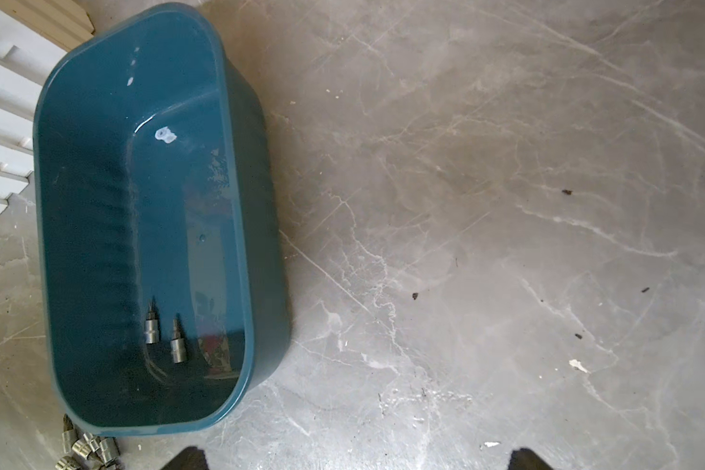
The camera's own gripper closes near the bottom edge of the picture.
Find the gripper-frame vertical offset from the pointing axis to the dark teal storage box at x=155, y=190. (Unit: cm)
Up 2.7 cm.

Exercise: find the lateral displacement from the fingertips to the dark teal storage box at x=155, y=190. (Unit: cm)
Left 17.1 cm.

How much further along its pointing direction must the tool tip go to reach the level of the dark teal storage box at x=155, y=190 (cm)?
About 21.9 cm.

